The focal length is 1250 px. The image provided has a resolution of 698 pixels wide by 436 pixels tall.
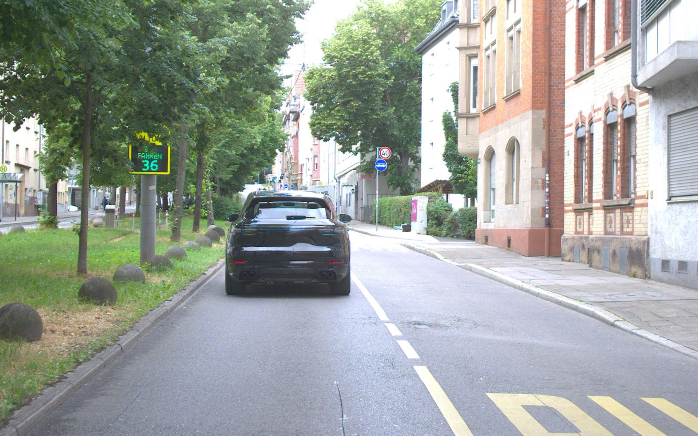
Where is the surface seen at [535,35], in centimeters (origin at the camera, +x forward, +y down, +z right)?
(3609, -526, 541)

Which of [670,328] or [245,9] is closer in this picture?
[670,328]

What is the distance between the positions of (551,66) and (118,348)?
24821 mm

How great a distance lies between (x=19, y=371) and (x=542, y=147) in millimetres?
26495

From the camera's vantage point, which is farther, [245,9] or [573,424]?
[245,9]

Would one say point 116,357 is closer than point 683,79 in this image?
Yes

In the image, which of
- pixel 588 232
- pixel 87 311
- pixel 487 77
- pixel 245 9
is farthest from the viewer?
pixel 487 77

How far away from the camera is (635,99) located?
25.2 metres

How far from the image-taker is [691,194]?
2155cm

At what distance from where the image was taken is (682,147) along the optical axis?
72.2 feet

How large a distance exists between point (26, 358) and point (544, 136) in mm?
26116

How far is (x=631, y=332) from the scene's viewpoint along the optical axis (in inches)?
612

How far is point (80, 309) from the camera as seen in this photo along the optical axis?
14.7 m

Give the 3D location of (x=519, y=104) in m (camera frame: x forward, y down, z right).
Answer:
(38.56, -3.49, 5.26)

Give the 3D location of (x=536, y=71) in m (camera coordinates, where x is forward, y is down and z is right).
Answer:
(35.98, -4.19, 5.41)

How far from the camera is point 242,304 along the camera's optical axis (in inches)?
706

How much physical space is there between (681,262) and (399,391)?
514 inches

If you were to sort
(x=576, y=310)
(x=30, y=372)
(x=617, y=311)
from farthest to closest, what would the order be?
(x=576, y=310)
(x=617, y=311)
(x=30, y=372)

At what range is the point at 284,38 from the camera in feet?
119

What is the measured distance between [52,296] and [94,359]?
5.48 metres

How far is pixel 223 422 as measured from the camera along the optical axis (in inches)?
338

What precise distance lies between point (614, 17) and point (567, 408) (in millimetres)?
18987

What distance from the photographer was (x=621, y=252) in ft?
84.5
